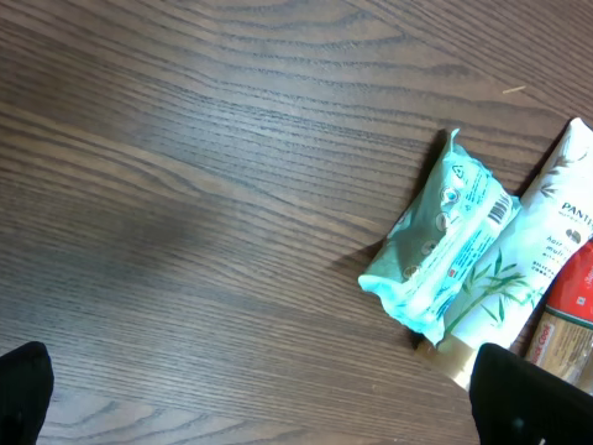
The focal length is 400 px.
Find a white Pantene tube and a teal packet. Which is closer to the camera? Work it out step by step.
White Pantene tube: pixel (583, 187), depth ≈ 28.7 cm
Teal packet: pixel (449, 226), depth ≈ 25.1 cm
Depths: 25.1 < 28.7
Closer: teal packet
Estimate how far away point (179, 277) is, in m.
0.252
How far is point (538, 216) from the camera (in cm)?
28.5
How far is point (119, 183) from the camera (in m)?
0.231
